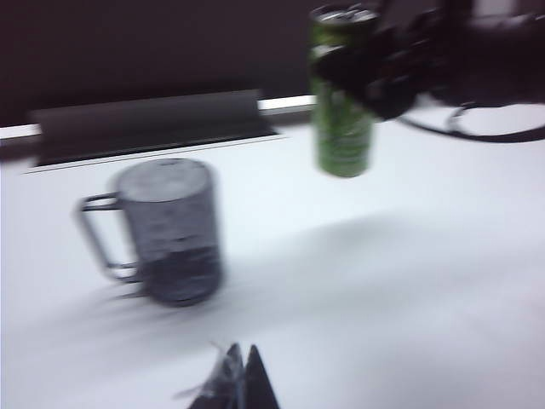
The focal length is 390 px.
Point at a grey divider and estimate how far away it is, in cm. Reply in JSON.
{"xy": [80, 132], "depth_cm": 60.2}
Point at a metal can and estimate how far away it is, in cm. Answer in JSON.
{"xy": [343, 123], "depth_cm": 32.8}
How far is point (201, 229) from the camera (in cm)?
29.0
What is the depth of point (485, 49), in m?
0.242
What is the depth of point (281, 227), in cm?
41.1
